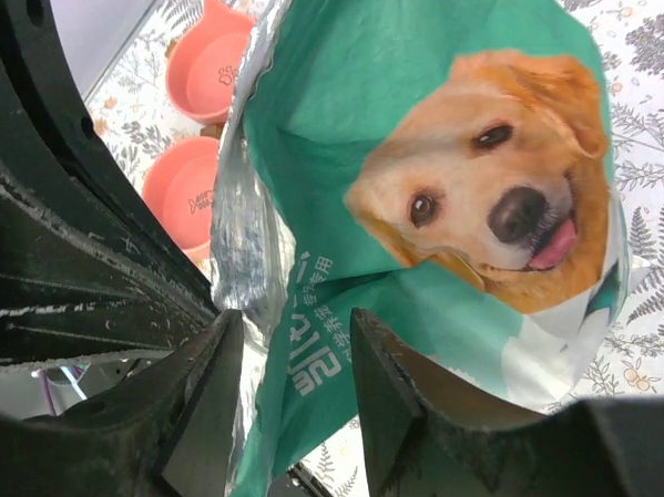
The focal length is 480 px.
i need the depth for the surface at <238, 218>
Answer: 5.8 inches
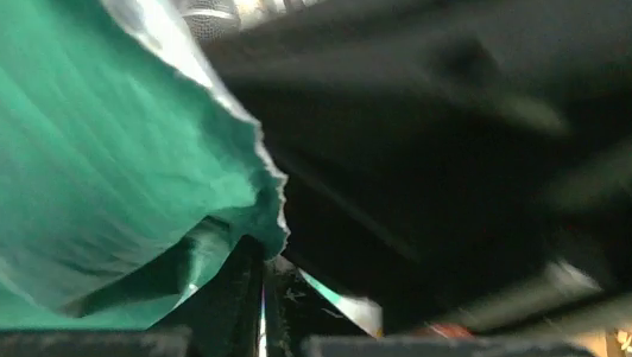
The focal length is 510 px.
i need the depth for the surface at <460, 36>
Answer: 3.0 inches
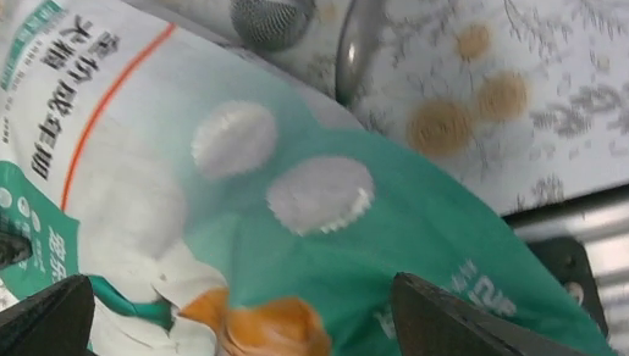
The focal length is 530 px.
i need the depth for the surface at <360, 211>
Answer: 8.6 inches
